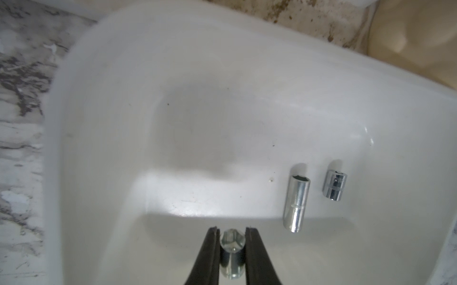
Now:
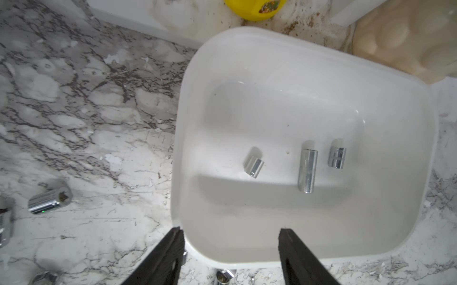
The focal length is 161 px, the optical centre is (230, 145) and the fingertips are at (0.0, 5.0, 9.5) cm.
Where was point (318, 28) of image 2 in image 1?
[322, 8]
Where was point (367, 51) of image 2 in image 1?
[391, 47]
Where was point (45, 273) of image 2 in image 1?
out of view
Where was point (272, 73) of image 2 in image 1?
[249, 79]
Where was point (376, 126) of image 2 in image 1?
[387, 148]
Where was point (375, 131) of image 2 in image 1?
[385, 155]
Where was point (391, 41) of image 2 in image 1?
[430, 37]
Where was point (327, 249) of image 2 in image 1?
out of view
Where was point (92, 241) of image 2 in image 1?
out of view
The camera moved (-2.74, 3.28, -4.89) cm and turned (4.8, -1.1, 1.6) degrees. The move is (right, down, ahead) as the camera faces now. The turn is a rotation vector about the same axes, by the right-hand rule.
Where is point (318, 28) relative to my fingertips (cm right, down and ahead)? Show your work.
Match in image 1: (322, 8)
Lens distortion: small
With the camera's turn undone = (322, 8) rotated by (-4.8, 1.1, -1.6) degrees = (317, 26)
Parallax in y = 26 - 28 = -2 px, too small to triangulate
Estimated depth ≈ 17.3 cm
Right of the camera ≈ 9.5 cm
Down from the camera ≈ -11.9 cm
Offset = (right, down, depth) - fingertips = (9.5, -11.9, 17.3) - (0.0, 5.0, 9.5) = (9.5, -16.9, 7.8) cm
Would the fingertips close on that exact spot? no
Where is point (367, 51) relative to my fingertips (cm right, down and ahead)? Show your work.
Match in image 1: (391, 47)
Lens distortion: small
With the camera's turn undone = (391, 47) rotated by (-4.8, 1.1, -1.6) degrees = (387, 59)
Parallax in x = 387 - 367 = 20 px
Pixels from centre = 387 - 230 = 157 px
Depth = (focal length × move right - pixels from centre × move ahead) / parallax = (161 × (-2.74) - 157 × (-4.89)) / 20 = (-441.14 - (-767.73)) / 20 = 326.59 / 20 = 16.3 cm
Right of the camera ≈ 14.0 cm
Down from the camera ≈ -9.0 cm
Offset = (right, down, depth) - fingertips = (14.0, -9.0, 16.3) - (0.0, 5.0, 9.5) = (14.0, -14.0, 6.8) cm
Would the fingertips close on that exact spot? no
